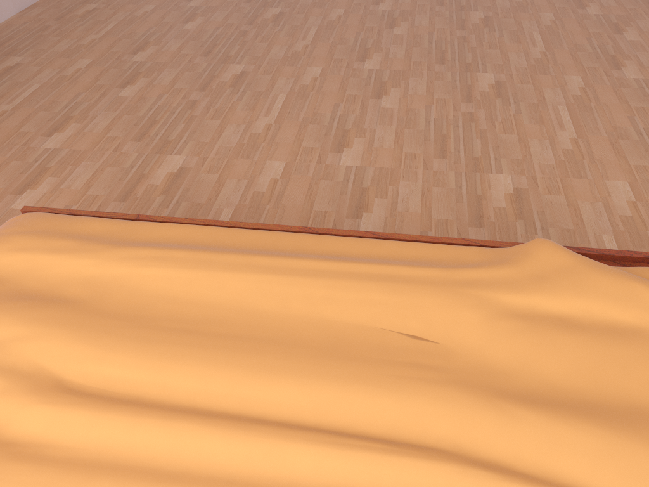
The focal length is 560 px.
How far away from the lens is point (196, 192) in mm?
1849

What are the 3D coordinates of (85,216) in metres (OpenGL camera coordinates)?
(-0.53, 0.06, -1.26)

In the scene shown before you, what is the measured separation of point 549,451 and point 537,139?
4.97 ft

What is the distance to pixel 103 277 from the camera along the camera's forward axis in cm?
108

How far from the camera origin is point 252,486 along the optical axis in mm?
739

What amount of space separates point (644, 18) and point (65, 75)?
292cm

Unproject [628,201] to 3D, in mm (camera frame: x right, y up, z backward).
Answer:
(941, 129, -1740)

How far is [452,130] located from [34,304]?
158 centimetres

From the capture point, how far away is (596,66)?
8.21 feet

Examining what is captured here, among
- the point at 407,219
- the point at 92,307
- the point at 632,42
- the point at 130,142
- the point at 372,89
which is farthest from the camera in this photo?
the point at 632,42

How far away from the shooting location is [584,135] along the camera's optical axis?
2.05 metres

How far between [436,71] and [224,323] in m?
1.91

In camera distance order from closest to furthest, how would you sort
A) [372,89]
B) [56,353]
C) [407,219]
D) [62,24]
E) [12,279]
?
[56,353] < [12,279] < [407,219] < [372,89] < [62,24]

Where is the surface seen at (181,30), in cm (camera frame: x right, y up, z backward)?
(-77, 114, -302)

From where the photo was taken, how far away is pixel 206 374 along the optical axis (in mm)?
874

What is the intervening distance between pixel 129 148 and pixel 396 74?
1.19 metres

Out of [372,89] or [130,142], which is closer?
[130,142]

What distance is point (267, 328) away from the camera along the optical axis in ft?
3.16

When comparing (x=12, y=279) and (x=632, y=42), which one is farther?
(x=632, y=42)

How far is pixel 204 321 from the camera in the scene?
3.22 ft

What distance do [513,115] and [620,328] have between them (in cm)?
141

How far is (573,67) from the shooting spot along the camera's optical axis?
8.21 ft

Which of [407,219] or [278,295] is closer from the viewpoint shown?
[278,295]
